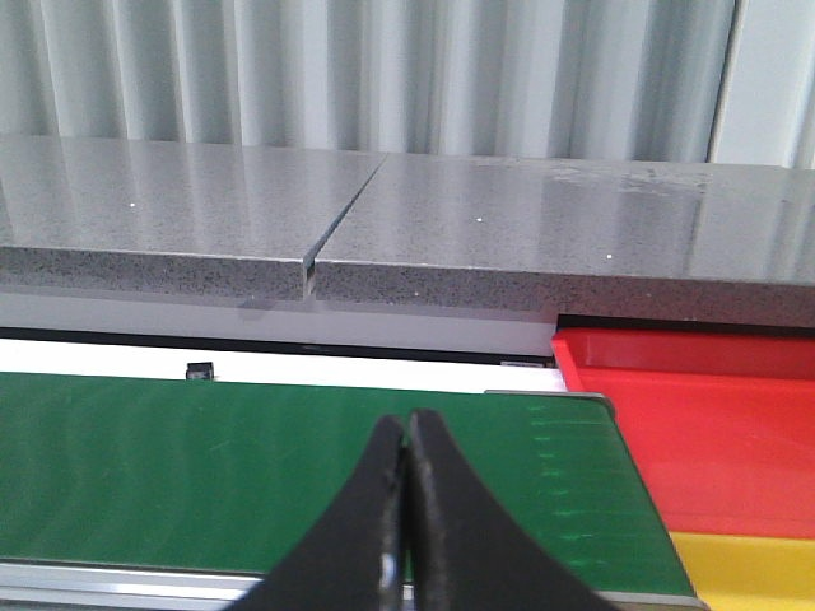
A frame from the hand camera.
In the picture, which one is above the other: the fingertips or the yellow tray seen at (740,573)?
The fingertips appear above the yellow tray seen at (740,573) in the picture.
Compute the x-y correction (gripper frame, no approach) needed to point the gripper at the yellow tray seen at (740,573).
To line the gripper up with the yellow tray seen at (740,573) in its own frame, it should move 17.3 centimeters to the right and 18.5 centimeters down.
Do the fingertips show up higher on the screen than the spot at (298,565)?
Yes.
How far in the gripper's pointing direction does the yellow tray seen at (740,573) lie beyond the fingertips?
About 16.3 centimeters, forward only.
